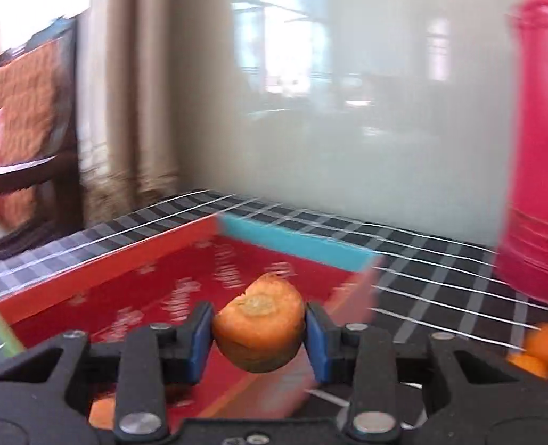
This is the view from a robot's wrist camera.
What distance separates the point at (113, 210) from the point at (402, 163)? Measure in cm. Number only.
48.0
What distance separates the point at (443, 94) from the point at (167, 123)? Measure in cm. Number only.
45.8
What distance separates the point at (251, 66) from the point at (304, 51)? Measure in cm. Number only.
10.2
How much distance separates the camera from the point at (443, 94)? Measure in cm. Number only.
45.6
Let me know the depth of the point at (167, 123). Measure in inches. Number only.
26.3
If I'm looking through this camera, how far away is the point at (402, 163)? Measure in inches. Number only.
20.1
